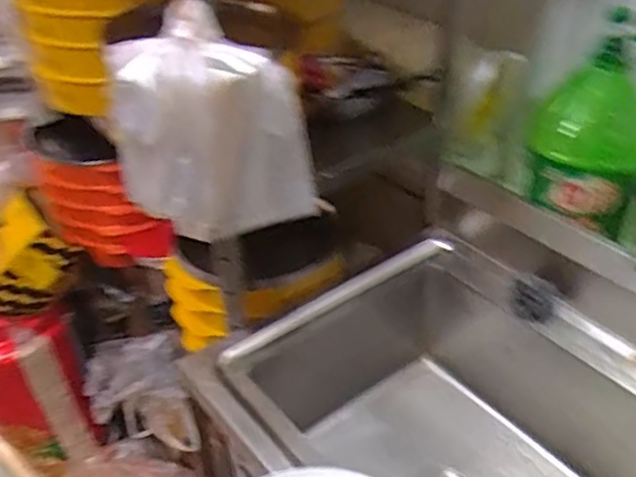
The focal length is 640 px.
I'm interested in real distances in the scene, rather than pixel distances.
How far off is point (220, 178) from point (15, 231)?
83.7 cm

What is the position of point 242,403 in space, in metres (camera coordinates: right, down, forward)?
(-0.122, 0.268, 1.037)

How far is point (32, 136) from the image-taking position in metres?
1.448

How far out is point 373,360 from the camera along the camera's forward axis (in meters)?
1.147

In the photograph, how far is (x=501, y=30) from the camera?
1.170 m

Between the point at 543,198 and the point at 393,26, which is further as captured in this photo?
the point at 393,26

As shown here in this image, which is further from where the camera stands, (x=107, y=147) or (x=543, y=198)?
(x=107, y=147)

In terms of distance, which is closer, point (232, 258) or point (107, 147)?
point (232, 258)

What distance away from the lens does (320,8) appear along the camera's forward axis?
122.2 cm

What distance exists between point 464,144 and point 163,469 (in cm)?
105.2

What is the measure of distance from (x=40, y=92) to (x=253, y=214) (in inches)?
27.60

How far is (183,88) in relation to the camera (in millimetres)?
693

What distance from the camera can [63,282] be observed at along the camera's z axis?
146.5 centimetres

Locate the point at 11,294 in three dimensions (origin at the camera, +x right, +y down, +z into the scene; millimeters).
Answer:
(-658, 122, 1408)

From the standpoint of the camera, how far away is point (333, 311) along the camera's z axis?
107.9cm

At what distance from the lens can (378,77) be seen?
111.2 cm

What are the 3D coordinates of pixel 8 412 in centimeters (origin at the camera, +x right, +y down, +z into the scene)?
(-73.9, 41.6, 155.9)

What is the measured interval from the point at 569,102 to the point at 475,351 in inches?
19.95

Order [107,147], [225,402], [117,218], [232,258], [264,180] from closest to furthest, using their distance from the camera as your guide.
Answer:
1. [264,180]
2. [232,258]
3. [225,402]
4. [107,147]
5. [117,218]

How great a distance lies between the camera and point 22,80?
1.348 meters

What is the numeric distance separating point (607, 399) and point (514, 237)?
13.09 inches

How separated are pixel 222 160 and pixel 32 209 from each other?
92.4 cm

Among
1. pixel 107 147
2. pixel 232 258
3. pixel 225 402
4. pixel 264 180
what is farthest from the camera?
pixel 107 147
